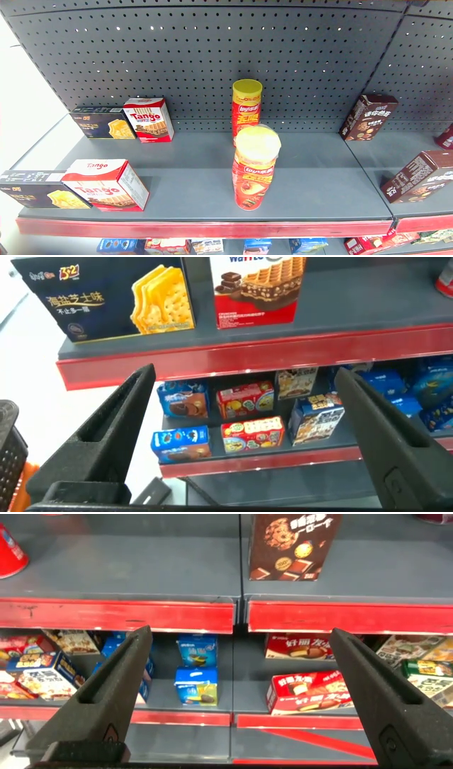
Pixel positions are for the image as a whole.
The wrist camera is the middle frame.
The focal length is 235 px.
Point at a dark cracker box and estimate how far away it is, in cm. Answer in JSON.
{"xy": [121, 296], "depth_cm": 25.0}
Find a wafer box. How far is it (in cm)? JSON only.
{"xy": [259, 289], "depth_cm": 24.8}
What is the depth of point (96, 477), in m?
0.071
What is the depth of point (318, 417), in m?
0.511
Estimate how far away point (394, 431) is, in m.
0.082
